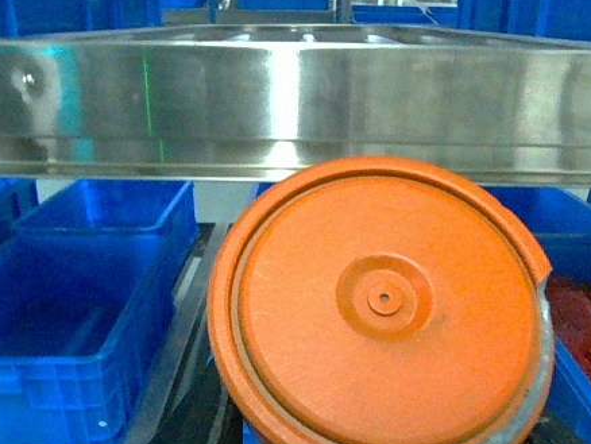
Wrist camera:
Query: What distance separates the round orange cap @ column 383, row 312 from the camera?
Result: Approximately 67 mm.
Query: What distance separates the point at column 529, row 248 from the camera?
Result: Approximately 70 mm.
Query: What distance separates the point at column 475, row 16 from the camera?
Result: Approximately 1070 mm.
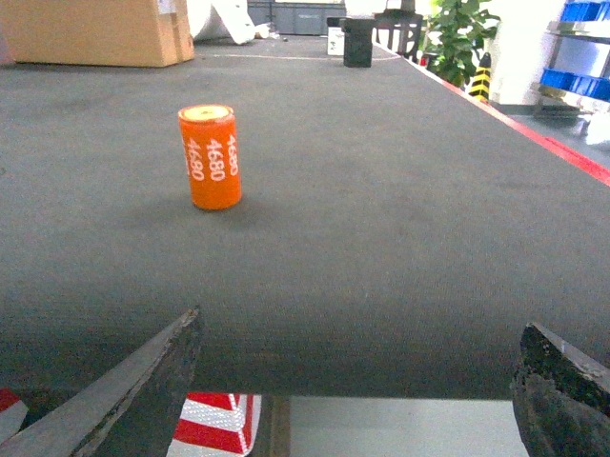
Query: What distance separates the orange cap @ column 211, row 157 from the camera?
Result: Approximately 317 mm.
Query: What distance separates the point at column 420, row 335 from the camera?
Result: Approximately 245 mm.
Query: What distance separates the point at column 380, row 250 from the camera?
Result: Approximately 294 mm.
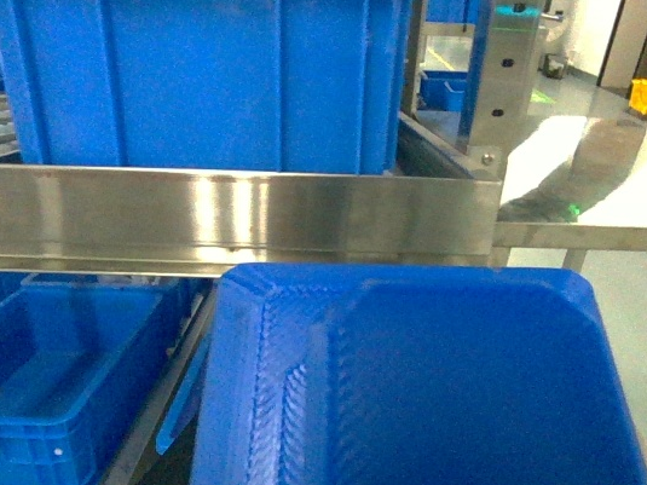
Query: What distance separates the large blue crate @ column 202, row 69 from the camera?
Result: Approximately 379 mm.
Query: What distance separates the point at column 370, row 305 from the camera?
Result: Approximately 69 mm.
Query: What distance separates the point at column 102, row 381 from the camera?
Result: Approximately 754 mm.
